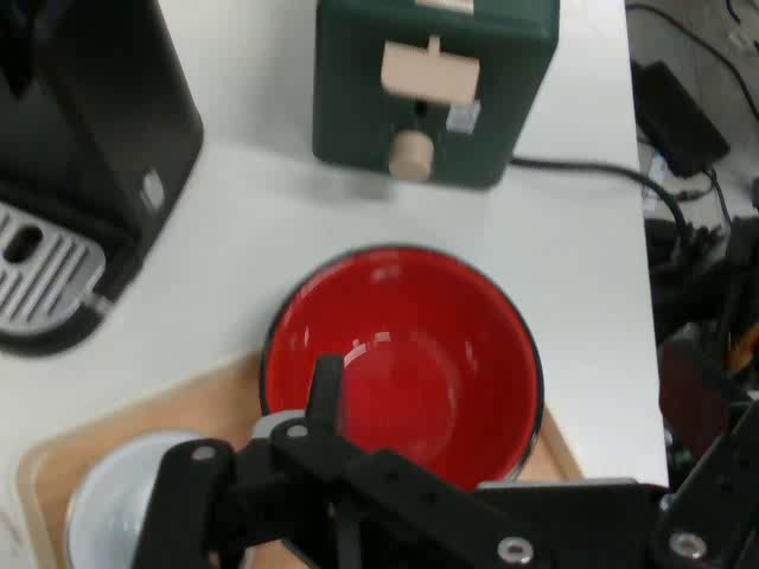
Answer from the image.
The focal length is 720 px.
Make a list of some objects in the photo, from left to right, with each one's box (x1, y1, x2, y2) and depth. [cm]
- black coffee machine: [0, 0, 203, 353], 35.5 cm
- wooden tray: [15, 356, 582, 569], 43.3 cm
- white bowl: [65, 431, 203, 569], 37.7 cm
- red bowl: [261, 247, 543, 490], 44.5 cm
- green toaster: [313, 0, 560, 187], 36.8 cm
- black power adapter: [632, 62, 729, 178], 117.3 cm

